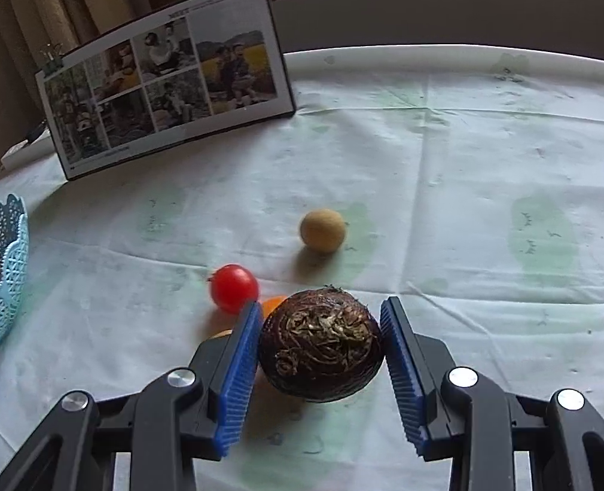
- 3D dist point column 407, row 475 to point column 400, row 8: 66.5 centimeters
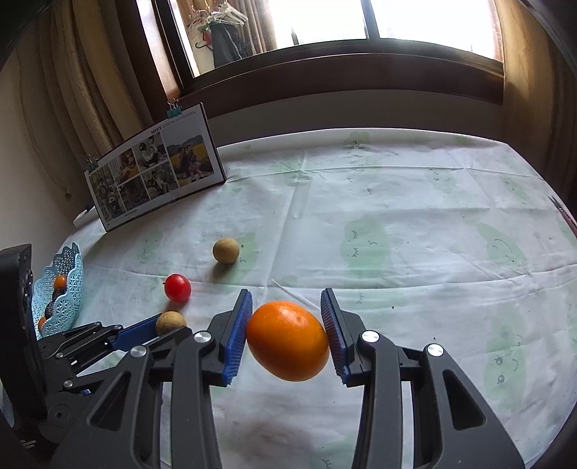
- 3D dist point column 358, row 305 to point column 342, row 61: 62.8 centimeters
